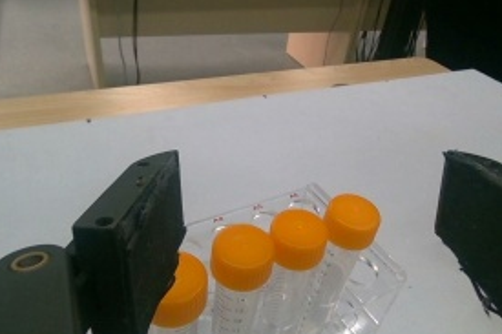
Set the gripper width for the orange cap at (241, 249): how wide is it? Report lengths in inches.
Around 0.8 inches.
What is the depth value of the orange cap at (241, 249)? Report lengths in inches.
Around 5.1 inches.
